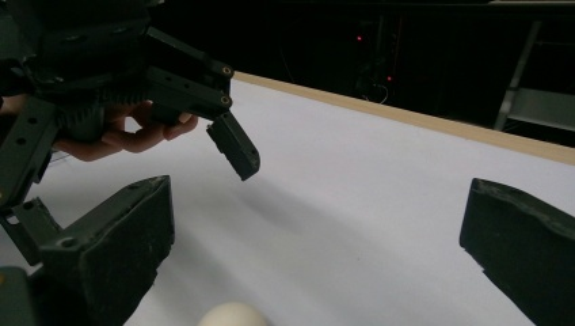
Who's closer to the camera, pixel (384, 275) or pixel (143, 40)? -> Pixel (143, 40).
how far away is pixel (511, 260) from the camera in this shot -> 75 mm.
From the camera, how far is pixel (450, 56)? -> 1306 mm.
